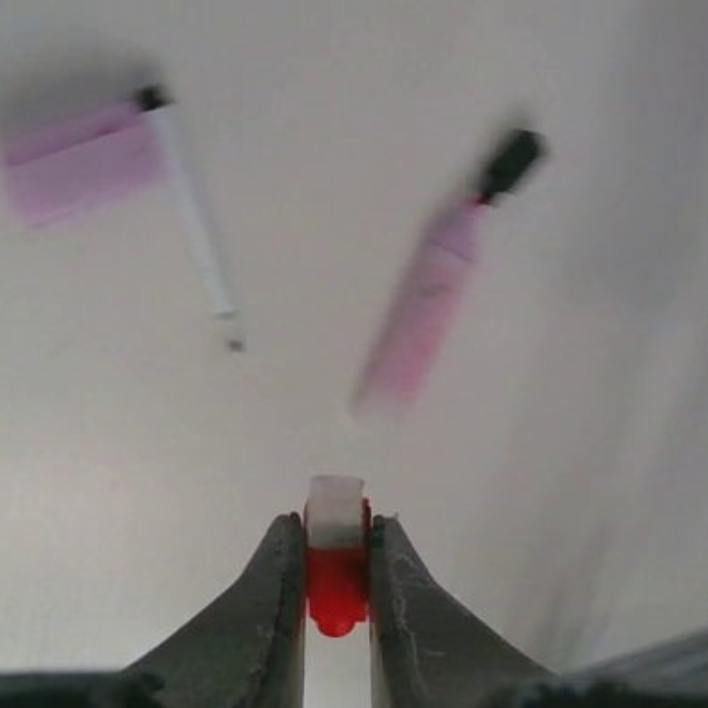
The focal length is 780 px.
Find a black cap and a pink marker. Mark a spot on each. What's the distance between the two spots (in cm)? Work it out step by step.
Black cap: pixel (522, 153), depth ≈ 31.0 cm
Pink marker: pixel (431, 294), depth ≈ 30.7 cm
Difference across the image ≈ 6.8 cm
Depth difference = 31.0 − 30.7 = 0.3 cm
Total distance = √(difference across the image² + depth difference²) = √(6.8² + 0.3²) = 6.8 cm
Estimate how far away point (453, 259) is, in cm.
30.5
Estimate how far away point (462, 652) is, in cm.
8.3
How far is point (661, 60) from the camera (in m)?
0.355
